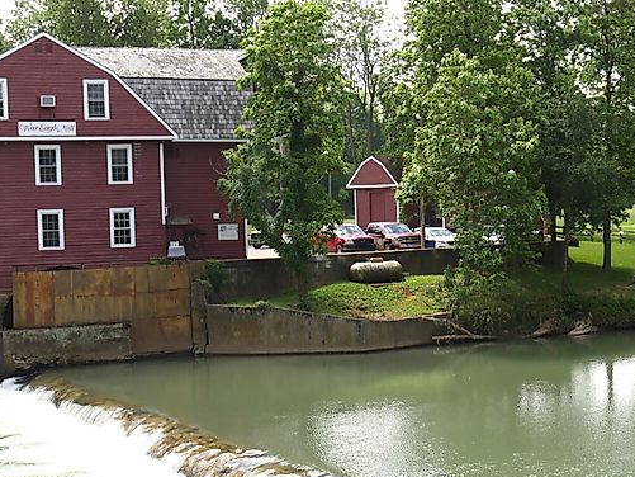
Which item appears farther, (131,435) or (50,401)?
(50,401)

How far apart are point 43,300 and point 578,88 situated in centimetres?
2079

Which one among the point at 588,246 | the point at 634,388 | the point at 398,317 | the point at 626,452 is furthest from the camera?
the point at 588,246

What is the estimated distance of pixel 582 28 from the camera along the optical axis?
43906 mm

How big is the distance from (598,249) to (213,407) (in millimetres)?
28044

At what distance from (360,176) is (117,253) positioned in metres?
26.3

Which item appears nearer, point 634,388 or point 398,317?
point 634,388

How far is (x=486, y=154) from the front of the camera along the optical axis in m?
39.8

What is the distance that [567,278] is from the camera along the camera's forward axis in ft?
140

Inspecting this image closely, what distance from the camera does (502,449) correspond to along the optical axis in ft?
74.7

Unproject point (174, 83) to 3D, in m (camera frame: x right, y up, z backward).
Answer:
(-5.16, 5.61, -43.24)

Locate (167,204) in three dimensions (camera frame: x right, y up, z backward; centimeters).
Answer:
(-526, 118, -4207)

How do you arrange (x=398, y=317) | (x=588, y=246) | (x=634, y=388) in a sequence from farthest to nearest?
(x=588, y=246)
(x=398, y=317)
(x=634, y=388)

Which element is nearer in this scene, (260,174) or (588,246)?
(260,174)

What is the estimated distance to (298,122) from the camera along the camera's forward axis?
39.3 meters

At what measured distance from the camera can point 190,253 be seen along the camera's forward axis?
42123mm

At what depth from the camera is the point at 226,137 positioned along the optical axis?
140 ft

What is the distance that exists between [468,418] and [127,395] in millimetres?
9413

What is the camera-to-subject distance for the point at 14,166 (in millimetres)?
39049

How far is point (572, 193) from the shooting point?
42246 mm

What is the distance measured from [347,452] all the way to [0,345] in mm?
15997

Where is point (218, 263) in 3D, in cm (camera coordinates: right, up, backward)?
(-325, -82, -3923)

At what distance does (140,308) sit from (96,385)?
5.14 m
